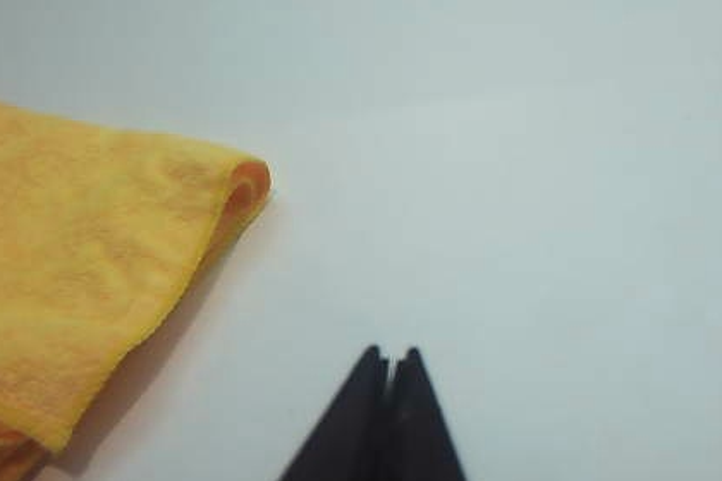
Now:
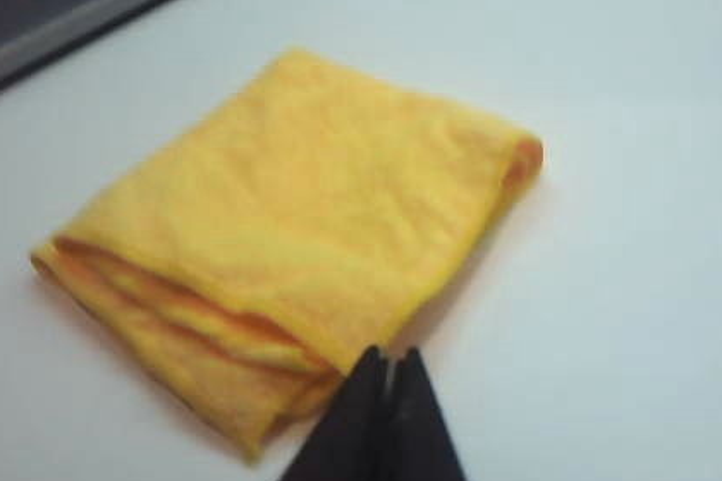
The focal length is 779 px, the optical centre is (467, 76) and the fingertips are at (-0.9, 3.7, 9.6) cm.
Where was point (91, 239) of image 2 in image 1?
out of view
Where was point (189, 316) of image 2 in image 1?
out of view
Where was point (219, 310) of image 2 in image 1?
out of view
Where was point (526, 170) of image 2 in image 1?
[253, 195]
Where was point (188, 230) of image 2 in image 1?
out of view
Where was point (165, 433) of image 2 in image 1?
out of view
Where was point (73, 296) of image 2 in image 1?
out of view
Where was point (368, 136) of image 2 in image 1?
[73, 185]
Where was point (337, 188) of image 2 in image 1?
[37, 245]
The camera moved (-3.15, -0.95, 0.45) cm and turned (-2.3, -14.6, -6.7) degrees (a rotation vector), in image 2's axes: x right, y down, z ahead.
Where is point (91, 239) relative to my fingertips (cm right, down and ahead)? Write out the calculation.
In image 1: out of view, so can't triangulate
Depth by eye ~ 29.1 cm
Right of the camera ~ -13.9 cm
Down from the camera ~ 6.0 cm
From the fingertips = (right, down, depth) - fingertips = (-13.9, 6.0, 29.1) - (-0.9, 3.7, 9.6) = (-13.0, 2.3, 19.5) cm
Would closing now pinch that exact spot? no
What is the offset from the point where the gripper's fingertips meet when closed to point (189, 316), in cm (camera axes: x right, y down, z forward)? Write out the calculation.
In image 1: out of view, so can't triangulate
Depth by eye ~ 26.1 cm
Right of the camera = (x - centre x) * depth / focal length = (189 - 467) * 26.1 / 779 = -9.3 cm
Down from the camera = (y - centre y) * depth / focal length = (316 - 76) * 26.1 / 779 = 8.0 cm
From the fingertips = (right, down, depth) - fingertips = (-9.3, 8.0, 26.1) - (-0.9, 3.7, 9.6) = (-8.4, 4.3, 16.5) cm
Would closing now pinch that exact spot? no
